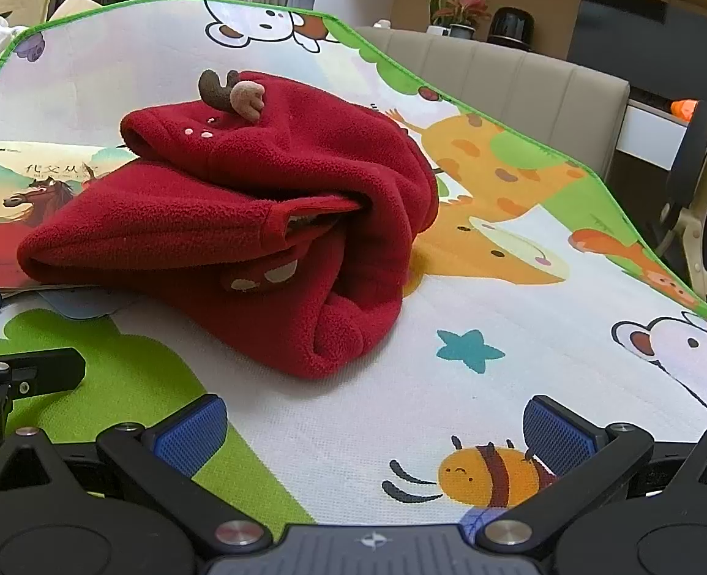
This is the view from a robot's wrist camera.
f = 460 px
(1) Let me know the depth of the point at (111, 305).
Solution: 24.5 cm
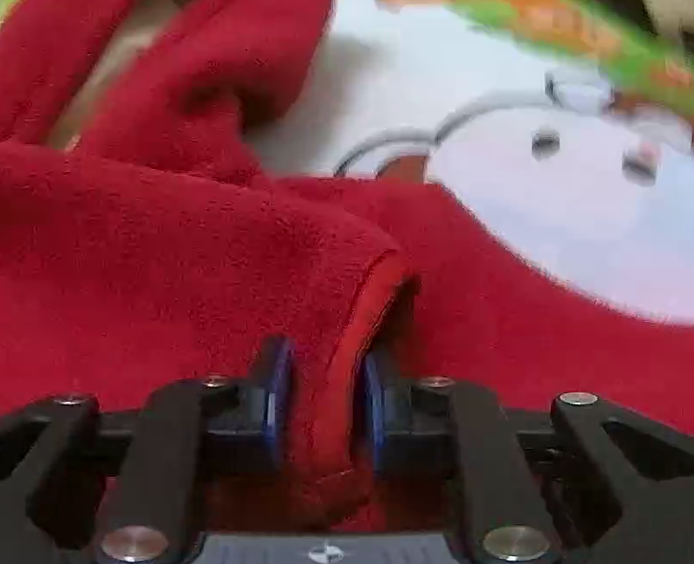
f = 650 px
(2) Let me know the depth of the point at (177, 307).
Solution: 13.8 cm
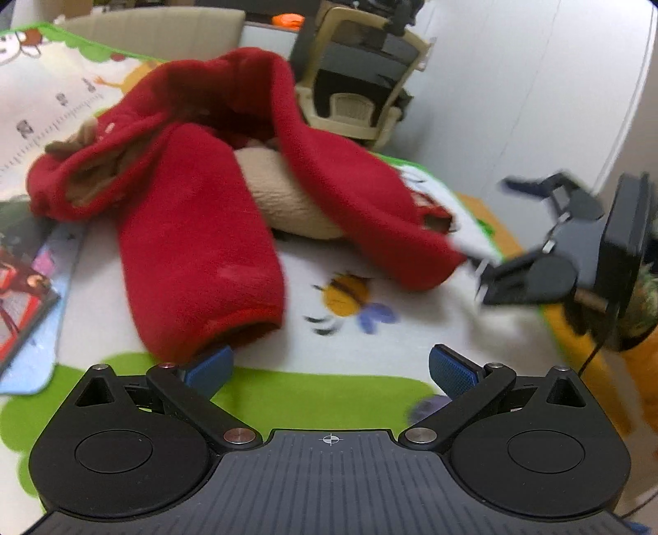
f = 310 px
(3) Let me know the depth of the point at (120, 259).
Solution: 20.5 cm
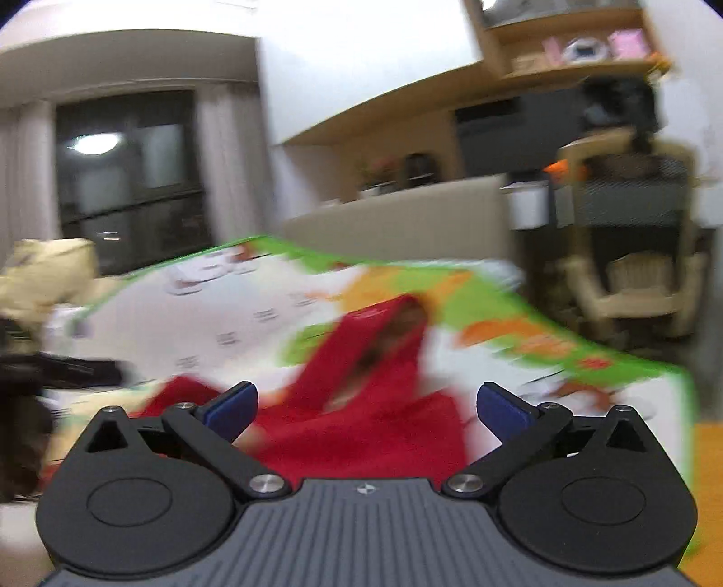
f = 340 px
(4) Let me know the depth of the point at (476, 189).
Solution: 125.3 cm
